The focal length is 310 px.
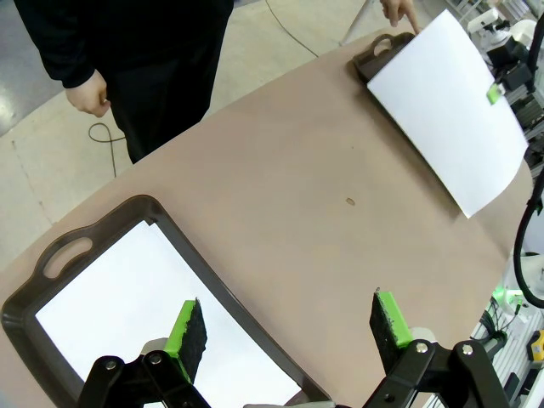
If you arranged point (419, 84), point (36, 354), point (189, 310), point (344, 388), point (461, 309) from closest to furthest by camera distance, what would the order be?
point (189, 310) < point (36, 354) < point (344, 388) < point (419, 84) < point (461, 309)

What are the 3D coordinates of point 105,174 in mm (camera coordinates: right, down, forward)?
(-750, -147, 1254)

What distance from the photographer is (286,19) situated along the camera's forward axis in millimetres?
1814

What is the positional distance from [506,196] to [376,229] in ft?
1.396

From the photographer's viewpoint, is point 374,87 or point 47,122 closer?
point 374,87

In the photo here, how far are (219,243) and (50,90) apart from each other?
160.8 centimetres

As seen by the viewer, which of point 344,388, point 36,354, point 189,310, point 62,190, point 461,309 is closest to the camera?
point 189,310

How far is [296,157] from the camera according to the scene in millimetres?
470

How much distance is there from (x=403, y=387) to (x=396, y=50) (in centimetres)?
74.3

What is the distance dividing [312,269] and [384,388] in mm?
354

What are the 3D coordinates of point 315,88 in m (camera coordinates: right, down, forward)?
(0.081, -0.213, 0.523)

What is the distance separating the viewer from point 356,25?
45.43 inches

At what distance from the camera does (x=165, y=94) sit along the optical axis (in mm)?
613

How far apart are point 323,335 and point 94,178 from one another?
4.085 ft

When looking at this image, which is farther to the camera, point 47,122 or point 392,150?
point 47,122

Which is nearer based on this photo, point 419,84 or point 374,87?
point 419,84

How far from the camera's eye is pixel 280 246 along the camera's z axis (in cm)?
42.2

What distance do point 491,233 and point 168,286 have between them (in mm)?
633

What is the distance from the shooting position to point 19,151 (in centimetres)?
116.2

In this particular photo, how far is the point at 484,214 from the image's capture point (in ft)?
1.805

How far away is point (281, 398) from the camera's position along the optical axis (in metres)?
0.355

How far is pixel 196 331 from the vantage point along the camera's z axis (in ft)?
0.409

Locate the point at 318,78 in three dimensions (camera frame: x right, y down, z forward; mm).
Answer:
(88, -238, 533)
